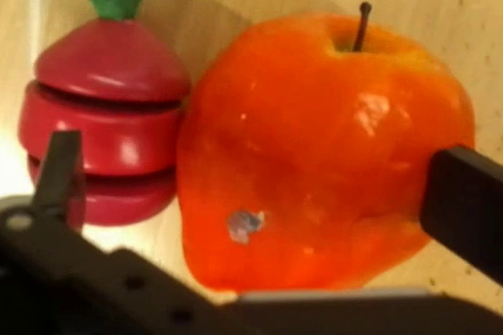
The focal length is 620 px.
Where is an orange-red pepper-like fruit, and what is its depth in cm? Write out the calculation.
Location: (319, 113)
Edges: (178, 154), (438, 150)
Apparent size = √((438 − 178)² + (154 − 150)²) = 260 px
Real size ≈ 6.5 cm
Distance from the camera = focal length × real size ÷ apparent size = 620 × 6.5 ÷ 260 = 15.5 cm
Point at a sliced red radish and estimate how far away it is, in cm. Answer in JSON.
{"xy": [105, 130], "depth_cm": 16.9}
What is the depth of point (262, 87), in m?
0.151
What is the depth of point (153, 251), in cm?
23.1
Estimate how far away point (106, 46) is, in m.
0.175
